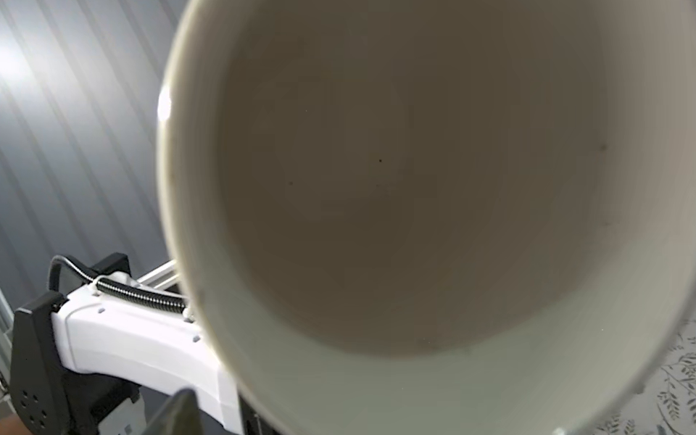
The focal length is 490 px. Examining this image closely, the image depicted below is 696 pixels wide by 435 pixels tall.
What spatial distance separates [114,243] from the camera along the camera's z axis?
0.75 m

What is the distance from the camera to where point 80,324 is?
1.250 feet

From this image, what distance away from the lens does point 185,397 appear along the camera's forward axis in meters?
0.10

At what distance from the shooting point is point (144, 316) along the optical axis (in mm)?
359

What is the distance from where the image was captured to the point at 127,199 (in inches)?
29.31

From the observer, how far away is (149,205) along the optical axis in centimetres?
75.0

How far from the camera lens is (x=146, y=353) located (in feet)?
1.16

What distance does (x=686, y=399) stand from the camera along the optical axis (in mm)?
578

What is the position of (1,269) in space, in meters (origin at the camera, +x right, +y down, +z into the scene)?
(-0.524, 0.068, 0.756)

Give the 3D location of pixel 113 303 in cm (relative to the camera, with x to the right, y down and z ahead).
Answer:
(-17.6, 5.7, 37.8)

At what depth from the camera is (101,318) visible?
0.37 m

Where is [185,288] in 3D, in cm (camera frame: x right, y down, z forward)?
(-2.0, 0.7, 6.0)
